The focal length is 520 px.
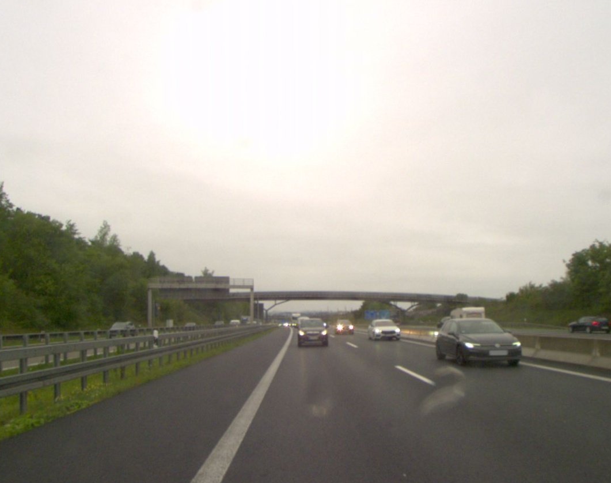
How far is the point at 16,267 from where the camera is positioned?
5670cm

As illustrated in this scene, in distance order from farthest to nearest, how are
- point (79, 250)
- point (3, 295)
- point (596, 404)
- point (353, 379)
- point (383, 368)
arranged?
1. point (79, 250)
2. point (3, 295)
3. point (383, 368)
4. point (353, 379)
5. point (596, 404)

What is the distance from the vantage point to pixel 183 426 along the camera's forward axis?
7962mm

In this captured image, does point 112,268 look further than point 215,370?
Yes

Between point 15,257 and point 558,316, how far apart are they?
61942 millimetres

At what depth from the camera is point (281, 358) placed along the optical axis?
21.9 metres

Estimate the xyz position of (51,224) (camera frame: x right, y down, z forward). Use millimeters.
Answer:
(-27696, -1492, 57798)

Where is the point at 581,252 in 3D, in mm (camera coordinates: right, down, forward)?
(31995, 1668, 61791)

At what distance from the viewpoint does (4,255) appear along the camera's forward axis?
54.1 m

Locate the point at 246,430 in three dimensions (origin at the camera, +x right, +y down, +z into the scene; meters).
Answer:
(-0.91, 2.90, 7.68)

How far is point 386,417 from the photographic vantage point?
838 centimetres

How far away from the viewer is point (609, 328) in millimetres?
39646

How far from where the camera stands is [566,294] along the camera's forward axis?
65059mm

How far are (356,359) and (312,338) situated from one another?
10.3 meters

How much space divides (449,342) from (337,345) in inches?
552

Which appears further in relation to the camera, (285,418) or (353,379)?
(353,379)

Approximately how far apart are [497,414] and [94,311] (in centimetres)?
6641

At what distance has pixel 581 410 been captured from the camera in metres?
8.49

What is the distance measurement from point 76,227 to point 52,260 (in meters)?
12.4

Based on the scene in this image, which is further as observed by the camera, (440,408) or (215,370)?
(215,370)

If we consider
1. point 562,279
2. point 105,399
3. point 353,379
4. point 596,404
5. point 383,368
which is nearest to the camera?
point 596,404

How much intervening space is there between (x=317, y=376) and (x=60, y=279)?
48037mm

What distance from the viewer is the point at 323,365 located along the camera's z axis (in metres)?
18.0
